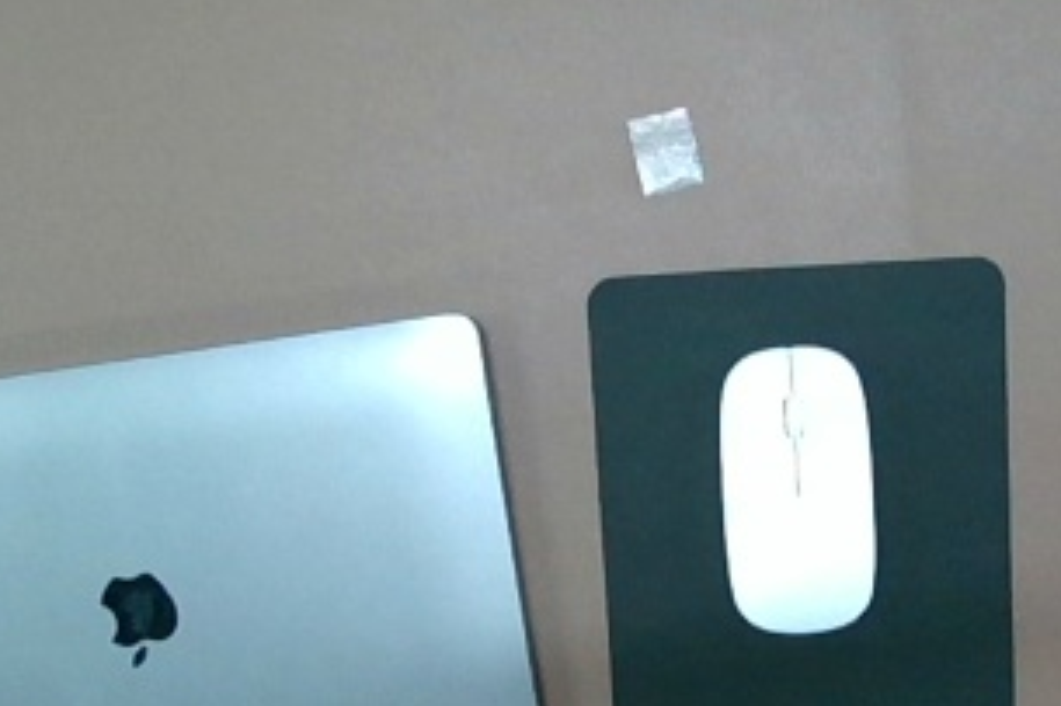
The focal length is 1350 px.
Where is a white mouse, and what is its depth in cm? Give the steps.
Location: (798, 412)
Endpoints: (787, 350), (806, 634)
Size in the image = √((806 - 787)² + (634 - 350)²) = 285 px
Real size ≈ 11.3 cm
Depth = focal length × real size / size in the image = 1350 × 11.3 / 285 = 53.5 cm
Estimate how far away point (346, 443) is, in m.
0.527
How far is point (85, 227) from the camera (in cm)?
53.1
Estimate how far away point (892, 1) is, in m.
0.511
